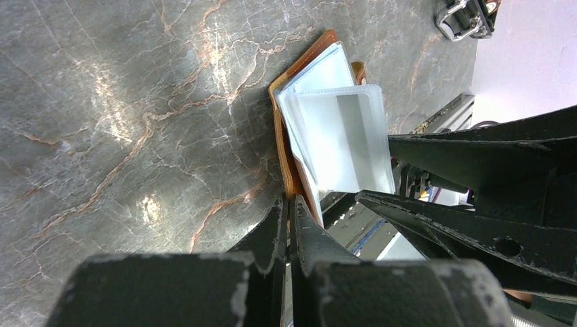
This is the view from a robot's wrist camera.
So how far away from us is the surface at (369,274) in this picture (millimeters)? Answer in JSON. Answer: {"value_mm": 32}
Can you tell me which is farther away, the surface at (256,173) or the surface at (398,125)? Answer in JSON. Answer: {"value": "surface at (398,125)"}
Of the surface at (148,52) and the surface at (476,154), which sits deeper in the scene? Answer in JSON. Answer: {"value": "surface at (476,154)"}
